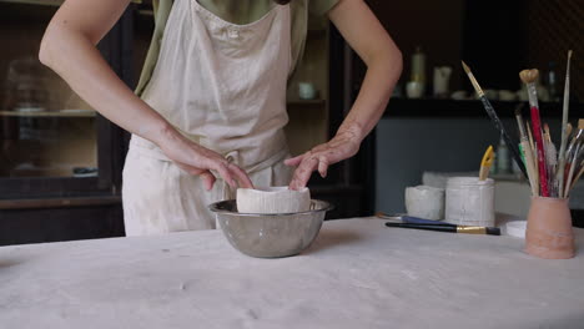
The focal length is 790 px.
Prompt: Tell me if the terracotta pot @ (549, 229) would slide into a 0.2 metres opening without touching the sides. Write 1 for yes and 0 for no.
Response: 1

Prompt: Checking: how far is the ceramic cup @ (273, 200) from my camera right now in m? Roughly is fine.
Response: 1.3

